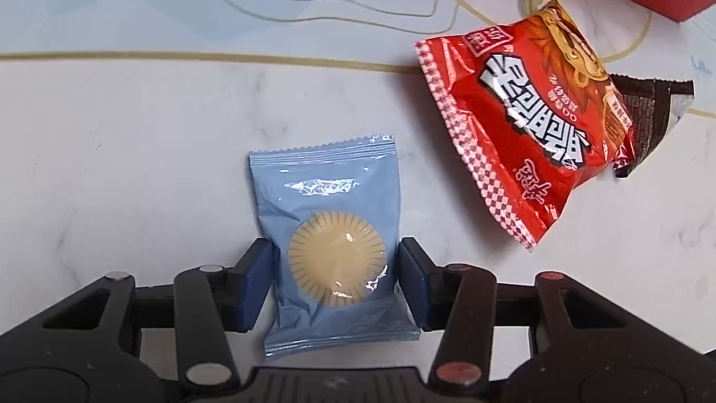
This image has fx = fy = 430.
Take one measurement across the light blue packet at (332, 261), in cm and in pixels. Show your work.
Actual size ≈ 7.5 cm
Endpoints: (319, 146), (342, 343)
Size in the image = √((342 − 319)² + (343 − 146)²) = 198 px
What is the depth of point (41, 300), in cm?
14.5
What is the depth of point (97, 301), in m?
0.082
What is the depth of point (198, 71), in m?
0.179
